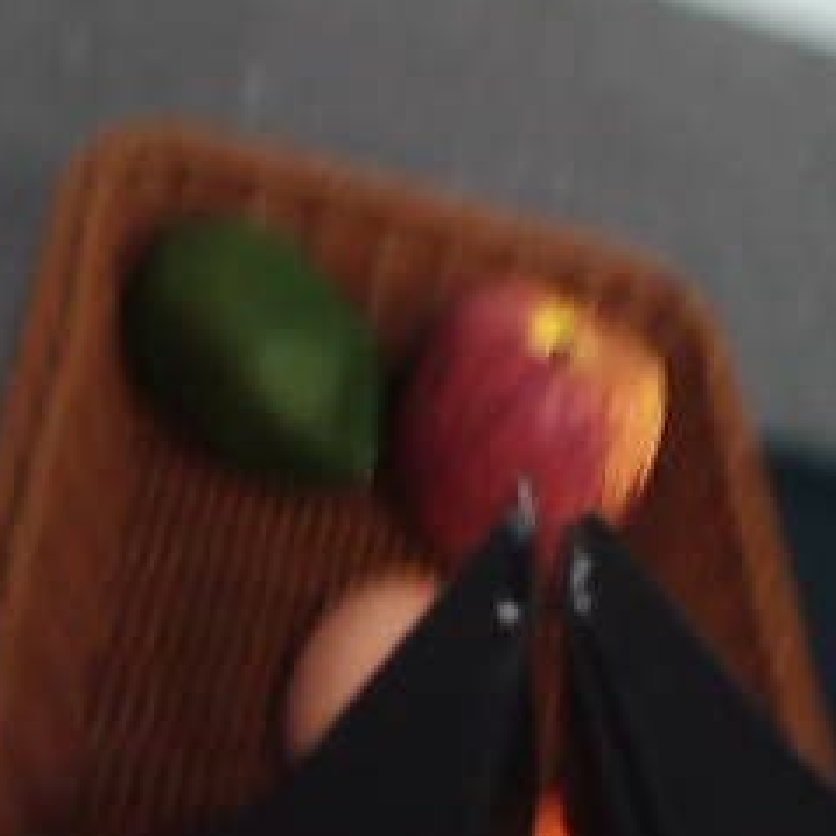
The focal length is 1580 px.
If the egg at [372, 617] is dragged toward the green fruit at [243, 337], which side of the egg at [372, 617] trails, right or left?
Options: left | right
right
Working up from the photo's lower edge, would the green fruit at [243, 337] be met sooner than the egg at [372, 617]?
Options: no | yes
no
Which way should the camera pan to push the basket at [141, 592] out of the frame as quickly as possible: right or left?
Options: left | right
right
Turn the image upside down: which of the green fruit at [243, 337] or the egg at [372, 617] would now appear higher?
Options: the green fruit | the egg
the egg
